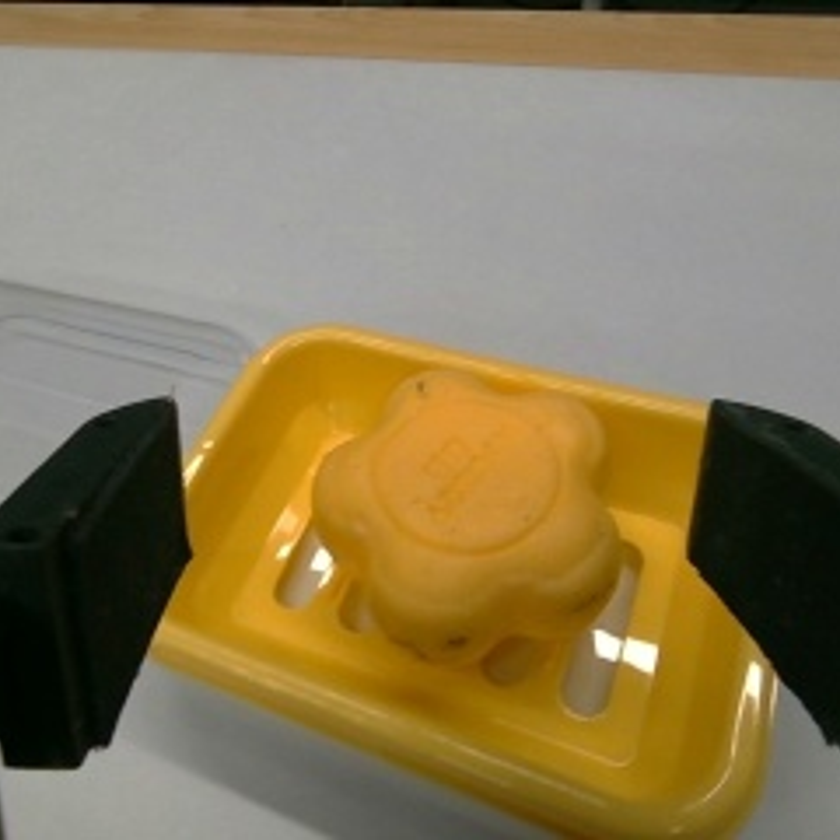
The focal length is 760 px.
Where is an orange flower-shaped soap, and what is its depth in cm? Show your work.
Position in the image: (467, 509)
Edge pixels: (324, 463), (616, 570)
Apparent span = sqrt((616 - 324)^2 + (570 - 463)^2) = 311 px
Actual span ≈ 6.2 cm
Depth = focal length * actual span / apparent span = 760 * 6.2 / 311 = 15.2 cm
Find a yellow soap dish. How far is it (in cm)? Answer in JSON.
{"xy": [663, 698], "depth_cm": 15.7}
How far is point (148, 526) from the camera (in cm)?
8.5
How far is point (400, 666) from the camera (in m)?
0.165
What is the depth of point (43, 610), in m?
0.067
